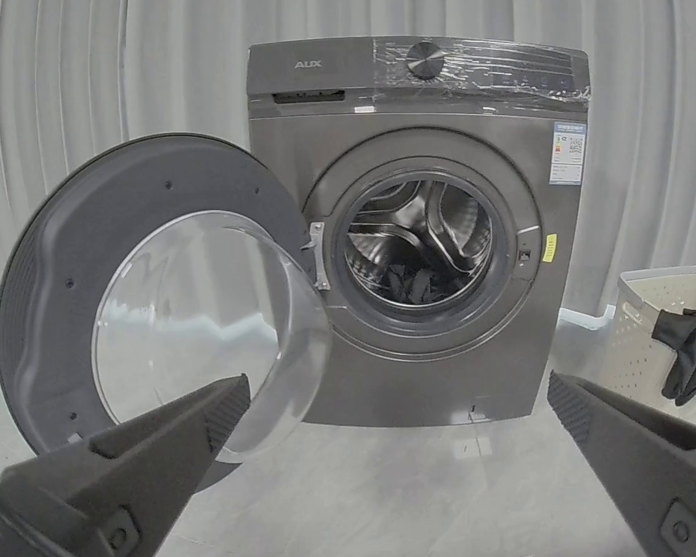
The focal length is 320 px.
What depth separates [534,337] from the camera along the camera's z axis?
0.62 metres

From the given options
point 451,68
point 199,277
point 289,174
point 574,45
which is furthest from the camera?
point 574,45

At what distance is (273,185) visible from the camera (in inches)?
17.08

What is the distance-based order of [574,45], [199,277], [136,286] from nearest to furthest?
[136,286], [199,277], [574,45]

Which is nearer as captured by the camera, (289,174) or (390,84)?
(390,84)

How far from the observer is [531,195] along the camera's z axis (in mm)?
490

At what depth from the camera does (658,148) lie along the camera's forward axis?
72.9cm

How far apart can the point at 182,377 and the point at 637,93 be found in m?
1.32

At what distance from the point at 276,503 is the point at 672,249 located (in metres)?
1.53

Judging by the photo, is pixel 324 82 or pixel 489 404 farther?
pixel 489 404

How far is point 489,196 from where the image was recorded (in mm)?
506

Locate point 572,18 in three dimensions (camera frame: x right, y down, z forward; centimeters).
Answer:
(65.5, -75.2, 59.5)

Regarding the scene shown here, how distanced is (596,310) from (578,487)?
742 mm

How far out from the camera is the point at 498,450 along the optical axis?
683 millimetres

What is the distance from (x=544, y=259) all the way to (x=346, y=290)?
1.263ft

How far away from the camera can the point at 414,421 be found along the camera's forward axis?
76.2 cm

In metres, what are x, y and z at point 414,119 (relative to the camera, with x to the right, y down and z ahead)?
(0.102, -0.251, 0.456)

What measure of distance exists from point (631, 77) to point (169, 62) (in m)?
1.49

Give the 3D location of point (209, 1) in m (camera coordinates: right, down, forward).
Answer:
(-0.453, -0.799, 0.706)

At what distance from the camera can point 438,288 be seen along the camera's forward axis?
74.1cm

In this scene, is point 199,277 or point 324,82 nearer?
point 199,277

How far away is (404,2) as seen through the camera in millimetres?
745

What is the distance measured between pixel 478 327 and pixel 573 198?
12.44 inches
